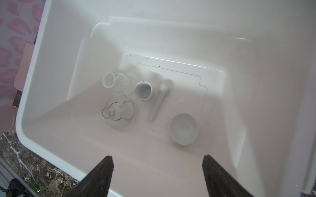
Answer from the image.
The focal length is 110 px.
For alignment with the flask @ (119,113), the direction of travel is left.
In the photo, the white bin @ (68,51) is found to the left of the gripper.
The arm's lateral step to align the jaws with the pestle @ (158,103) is 0.7 centimeters right.
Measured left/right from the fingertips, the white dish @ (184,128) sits 6.2 centimeters right.
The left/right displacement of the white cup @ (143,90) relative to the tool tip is 2.9 centimeters left.
